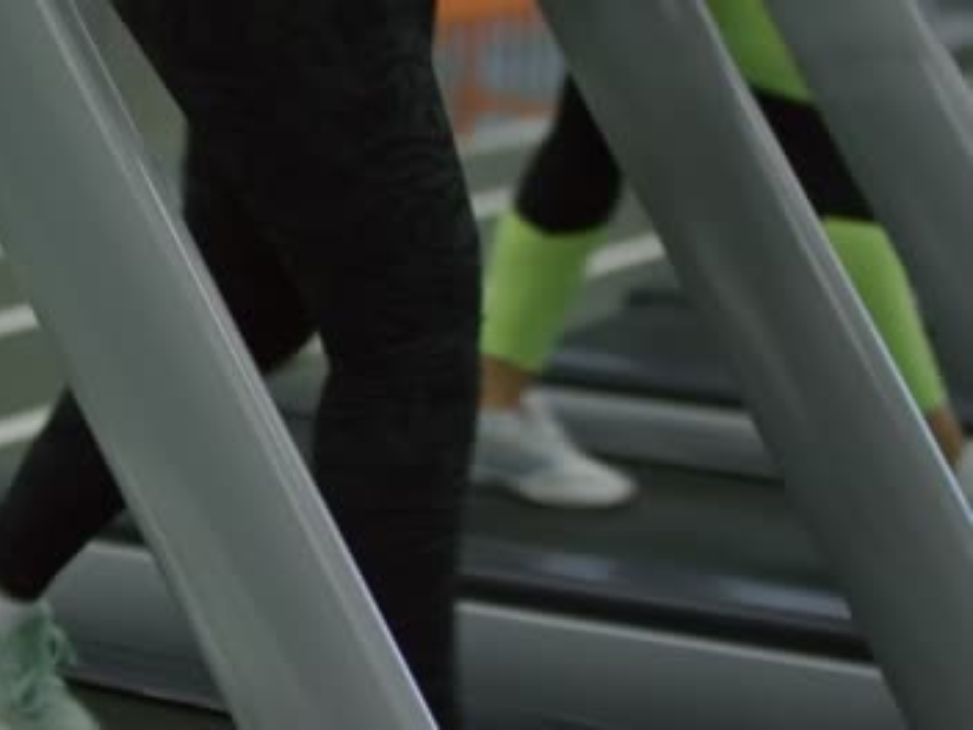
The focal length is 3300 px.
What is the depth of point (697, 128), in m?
3.27
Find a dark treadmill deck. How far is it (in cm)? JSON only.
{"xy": [626, 557], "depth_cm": 450.2}
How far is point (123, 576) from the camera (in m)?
4.32
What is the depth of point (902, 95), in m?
3.39
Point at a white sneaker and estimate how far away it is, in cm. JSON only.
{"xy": [543, 460], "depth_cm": 472.7}
